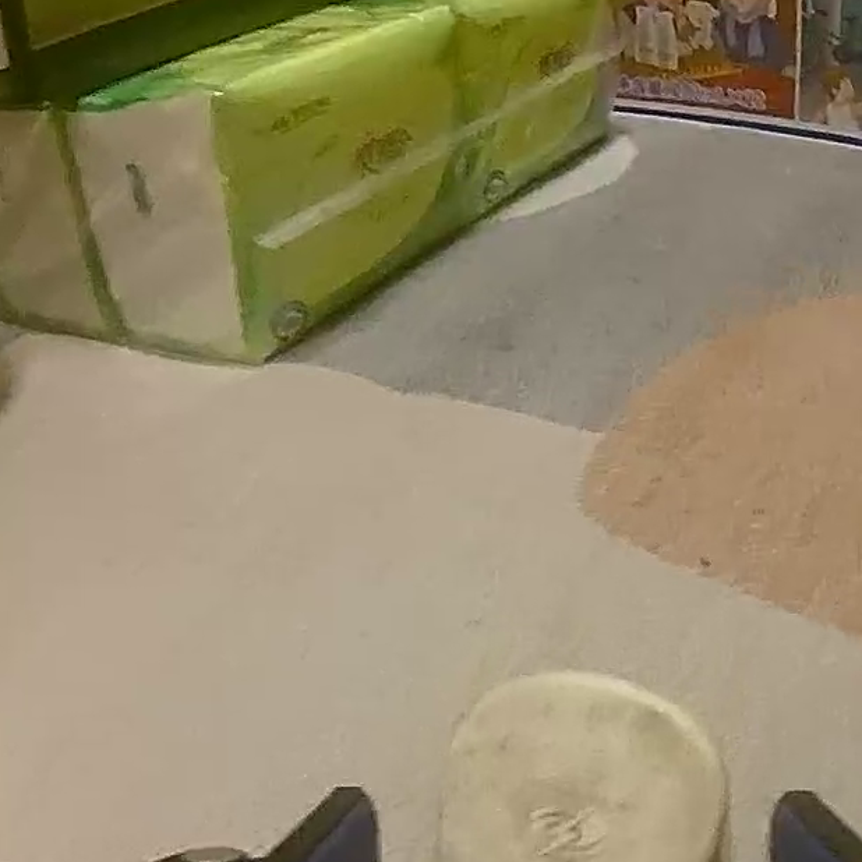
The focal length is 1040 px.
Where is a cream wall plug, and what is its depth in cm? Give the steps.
Location: (579, 859)
Edges: (437, 835), (724, 850)
Size in pixels = √((724 − 437)² + (850 − 835)²) = 287 px
Physical size ≈ 4.3 cm
Depth = focal length × physical size / size in pixels = 1040 × 4.3 / 287 = 15.6 cm
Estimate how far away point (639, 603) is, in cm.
22.9
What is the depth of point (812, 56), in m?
0.464
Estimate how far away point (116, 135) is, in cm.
28.5
